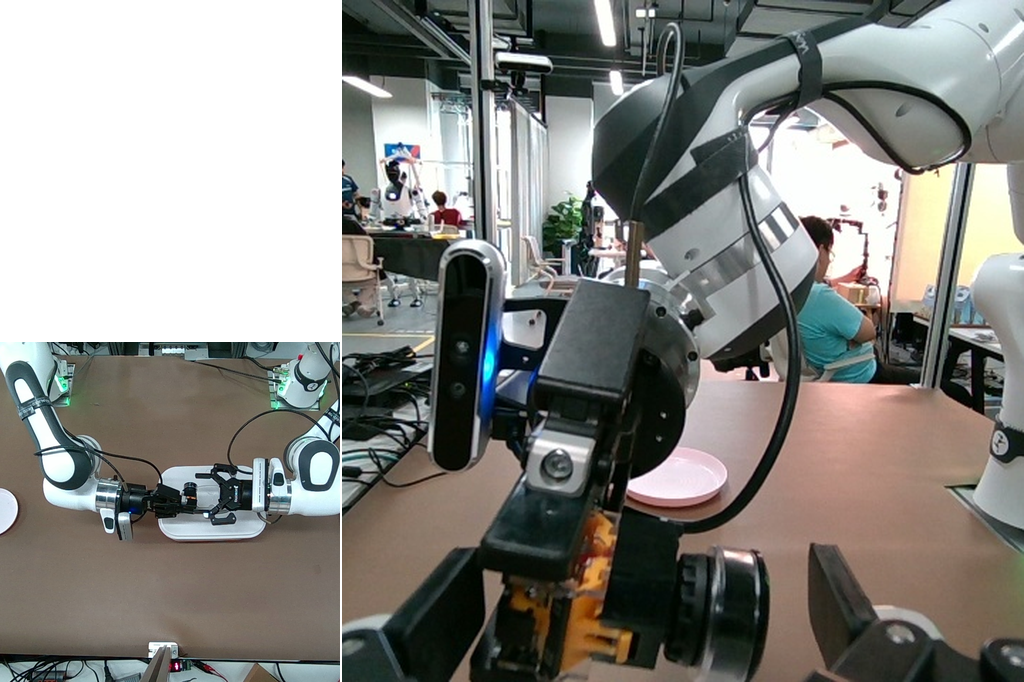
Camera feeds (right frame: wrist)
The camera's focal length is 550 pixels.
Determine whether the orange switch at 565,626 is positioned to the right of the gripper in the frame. no
